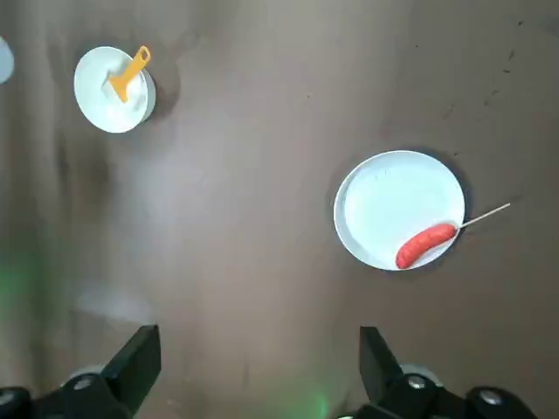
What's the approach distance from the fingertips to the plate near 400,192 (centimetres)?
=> The fingertips would come level with the plate near 400,192 after a forward move of 35 cm.
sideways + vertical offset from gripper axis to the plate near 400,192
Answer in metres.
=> To center the plate near 400,192 on the tool axis, the gripper moves 0.18 m to the right and 0.04 m up.
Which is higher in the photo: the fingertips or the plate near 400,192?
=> In the photo, the plate near 400,192 appears higher than the fingertips.
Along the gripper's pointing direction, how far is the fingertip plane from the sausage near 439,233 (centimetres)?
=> Depth-wise, along the approach, the sausage near 439,233 lies in front of the fingers by 33 cm.
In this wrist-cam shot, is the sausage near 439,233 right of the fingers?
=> yes
